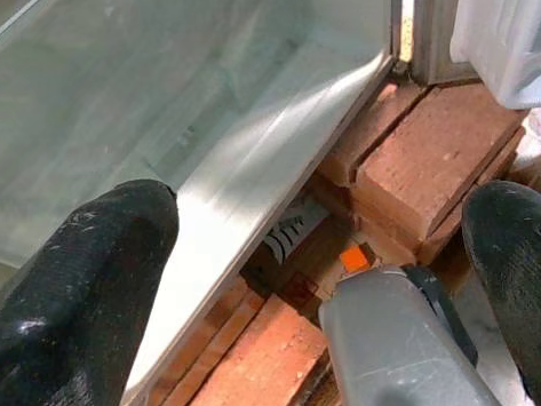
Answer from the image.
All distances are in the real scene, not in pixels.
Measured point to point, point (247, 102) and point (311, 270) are 10.1 inches apart.
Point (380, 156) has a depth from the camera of 18.3 inches.
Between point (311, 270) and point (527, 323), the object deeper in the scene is point (311, 270).
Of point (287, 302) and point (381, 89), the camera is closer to point (381, 89).
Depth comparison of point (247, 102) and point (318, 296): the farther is point (318, 296).
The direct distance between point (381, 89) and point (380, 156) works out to 3.0 inches.
